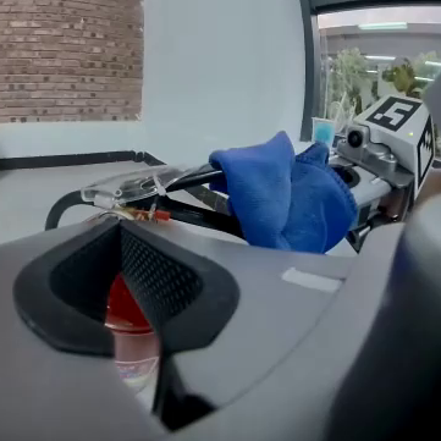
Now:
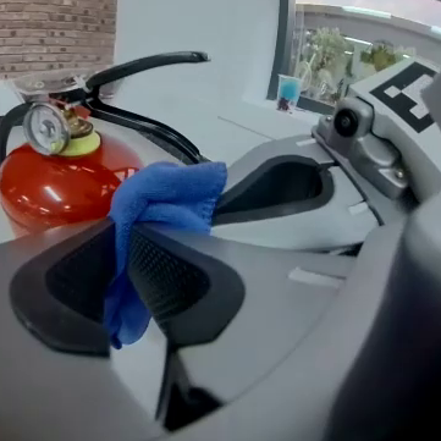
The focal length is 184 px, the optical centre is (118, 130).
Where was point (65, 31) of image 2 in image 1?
[95, 77]
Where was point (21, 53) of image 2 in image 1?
[53, 97]
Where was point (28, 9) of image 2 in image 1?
[60, 56]
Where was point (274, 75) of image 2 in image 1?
[306, 115]
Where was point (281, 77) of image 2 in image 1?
[314, 120]
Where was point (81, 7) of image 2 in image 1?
[109, 55]
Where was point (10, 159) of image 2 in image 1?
moved
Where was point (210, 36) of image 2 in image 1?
[239, 79]
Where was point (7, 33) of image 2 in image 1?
[41, 78]
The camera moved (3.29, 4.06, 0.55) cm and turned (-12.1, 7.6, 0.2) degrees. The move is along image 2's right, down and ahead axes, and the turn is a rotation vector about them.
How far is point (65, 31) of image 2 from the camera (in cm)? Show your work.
Same point in image 1: (95, 77)
Lens distortion: too large to triangulate
Depth by eye ≈ 125.7 cm
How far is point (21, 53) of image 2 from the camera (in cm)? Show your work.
Same point in image 1: (53, 97)
Lens distortion: too large to triangulate
Depth by eye ≈ 117.5 cm
